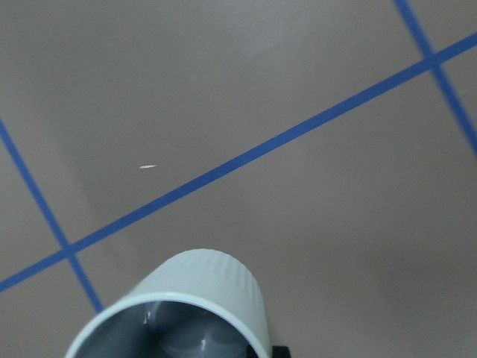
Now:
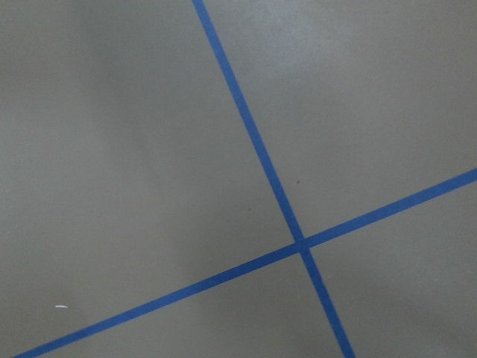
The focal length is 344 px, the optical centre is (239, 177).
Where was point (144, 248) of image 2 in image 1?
[248, 86]
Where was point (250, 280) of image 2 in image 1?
[374, 107]
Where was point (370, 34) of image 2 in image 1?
out of view
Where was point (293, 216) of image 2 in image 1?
[422, 29]
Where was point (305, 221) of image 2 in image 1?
[436, 34]
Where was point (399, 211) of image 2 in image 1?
out of view
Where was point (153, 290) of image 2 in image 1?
[260, 133]
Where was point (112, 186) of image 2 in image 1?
[205, 19]
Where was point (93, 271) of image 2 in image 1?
[187, 120]
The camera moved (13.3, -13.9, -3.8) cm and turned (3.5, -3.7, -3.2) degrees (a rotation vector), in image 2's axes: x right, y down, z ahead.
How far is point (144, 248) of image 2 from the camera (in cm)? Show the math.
In image 1: (248, 86)
Lens distortion: small
With the camera's turn undone = (248, 86) rotated by (-3.5, 3.7, 3.2) degrees = (274, 109)
Disparity in y = 109 − 248 = -139 px
Pixels from centre = 109 − 177 = -68 px
Depth = (focal length × move down − pixels from centre × move ahead) ÷ disparity = (344 × (-13.9) − (-68) × (-3.8)) ÷ (-139) = (-4781.6 − 258.4) ÷ (-139) = -5040 ÷ (-139) = 36.3 cm
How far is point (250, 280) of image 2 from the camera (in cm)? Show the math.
In image 1: (374, 107)
Lens distortion: small
With the camera's turn undone = (374, 107) rotated by (-3.5, 3.7, 3.2) degrees = (402, 135)
Disparity in x = 402 − 250 = 152 px
Pixels from centre = 402 − 239 = 163 px
Depth = (focal length × move right − pixels from centre × move ahead) ÷ disparity = (344 × 13.3 − 163 × (-3.8)) ÷ 152 = (4575.2 − (-619.4)) ÷ 152 = 5194.6 ÷ 152 = 34.2 cm
